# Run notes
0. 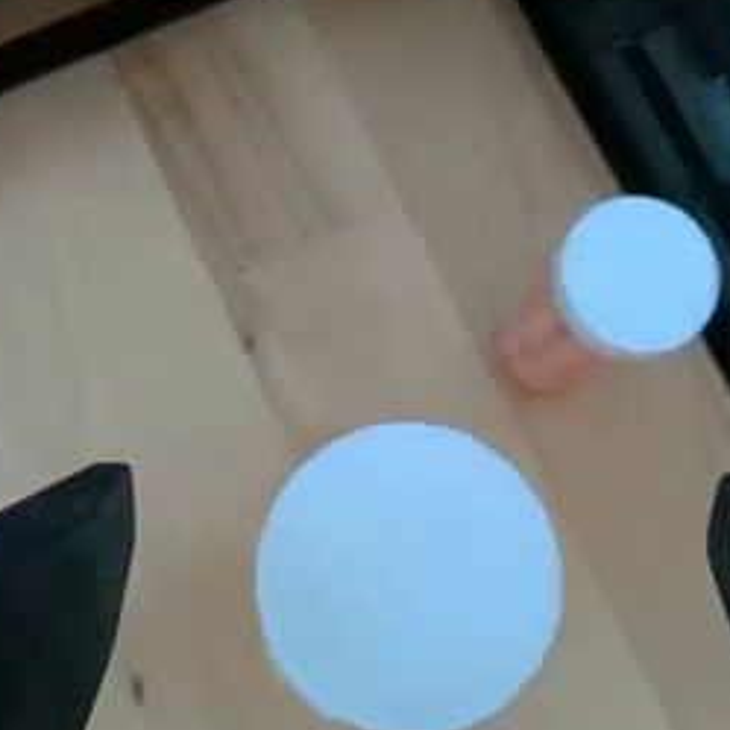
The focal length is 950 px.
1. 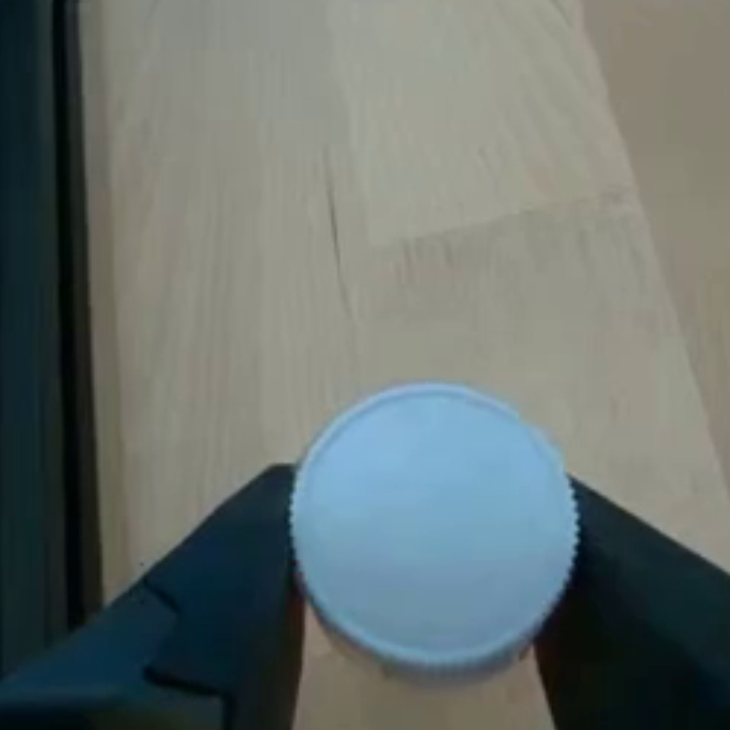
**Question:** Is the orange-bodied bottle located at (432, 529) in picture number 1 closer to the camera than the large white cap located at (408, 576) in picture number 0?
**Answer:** yes

